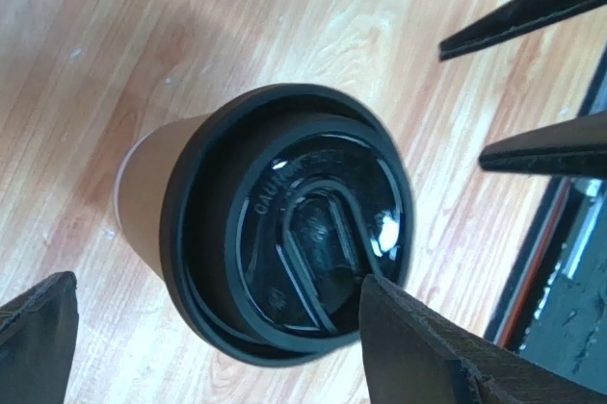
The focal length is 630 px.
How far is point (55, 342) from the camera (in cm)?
12.7
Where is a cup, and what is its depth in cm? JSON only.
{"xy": [261, 188], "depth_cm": 16.9}
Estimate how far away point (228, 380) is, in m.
0.302
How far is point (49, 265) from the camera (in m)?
0.252
